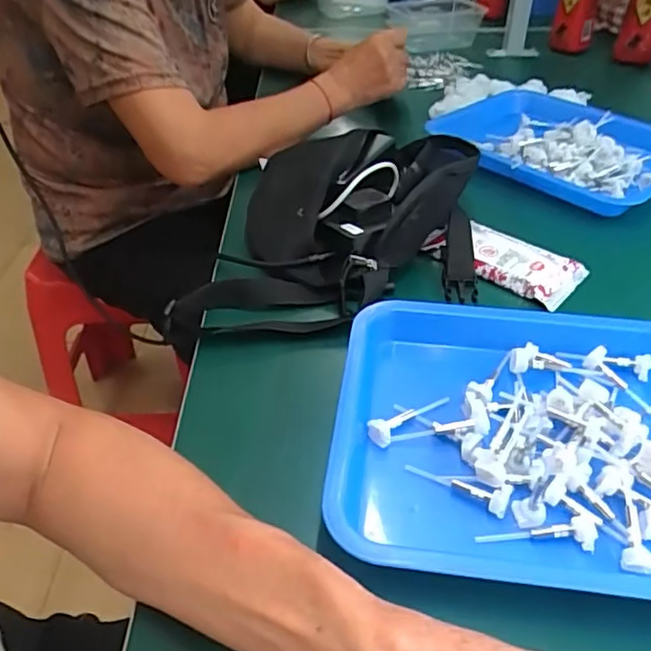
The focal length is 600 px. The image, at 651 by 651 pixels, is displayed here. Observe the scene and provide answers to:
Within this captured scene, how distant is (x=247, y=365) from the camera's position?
48.0 cm

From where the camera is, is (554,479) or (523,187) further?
(523,187)

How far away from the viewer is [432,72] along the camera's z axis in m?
0.98

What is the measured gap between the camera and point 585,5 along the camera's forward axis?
1.08m

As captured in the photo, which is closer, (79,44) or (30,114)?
(79,44)

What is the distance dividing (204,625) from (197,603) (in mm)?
11

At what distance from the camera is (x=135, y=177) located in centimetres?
86.8

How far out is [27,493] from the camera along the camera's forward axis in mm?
331

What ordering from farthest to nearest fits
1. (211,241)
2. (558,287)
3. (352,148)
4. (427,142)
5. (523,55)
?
1. (523,55)
2. (211,241)
3. (427,142)
4. (352,148)
5. (558,287)

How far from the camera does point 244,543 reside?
0.28m

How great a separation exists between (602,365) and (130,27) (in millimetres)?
589

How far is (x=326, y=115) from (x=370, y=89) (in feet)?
0.21

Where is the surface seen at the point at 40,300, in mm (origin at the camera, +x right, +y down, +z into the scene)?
(-482, -43, 1024)

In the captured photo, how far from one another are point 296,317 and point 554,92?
0.62 m

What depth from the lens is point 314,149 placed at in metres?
0.67

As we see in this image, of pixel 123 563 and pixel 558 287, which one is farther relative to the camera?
pixel 558 287

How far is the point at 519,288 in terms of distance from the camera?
0.53 m

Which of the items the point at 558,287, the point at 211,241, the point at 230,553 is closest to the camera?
the point at 230,553

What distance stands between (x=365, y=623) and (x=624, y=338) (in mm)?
326

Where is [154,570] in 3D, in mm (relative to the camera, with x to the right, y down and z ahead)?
(-84, 121, 297)

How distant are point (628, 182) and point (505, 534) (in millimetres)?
488

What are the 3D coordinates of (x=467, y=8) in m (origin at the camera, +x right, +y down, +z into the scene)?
(0.281, -0.628, 1.192)

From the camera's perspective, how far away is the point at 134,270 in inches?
34.83
